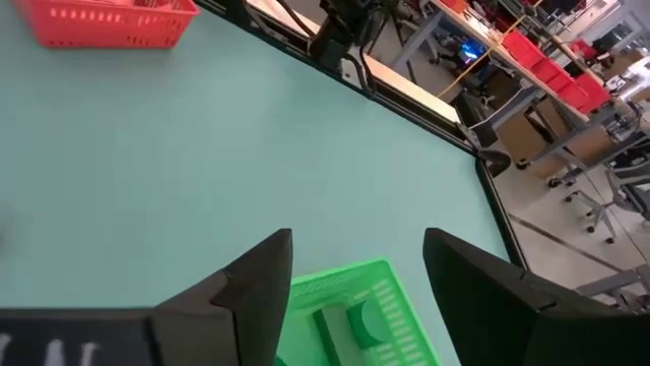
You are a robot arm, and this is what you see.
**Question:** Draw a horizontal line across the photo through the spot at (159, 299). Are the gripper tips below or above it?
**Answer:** above

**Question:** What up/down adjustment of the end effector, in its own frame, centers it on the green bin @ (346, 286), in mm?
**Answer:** down by 130

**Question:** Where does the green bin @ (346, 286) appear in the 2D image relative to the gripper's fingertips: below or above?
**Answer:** below

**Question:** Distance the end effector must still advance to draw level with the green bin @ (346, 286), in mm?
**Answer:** 144

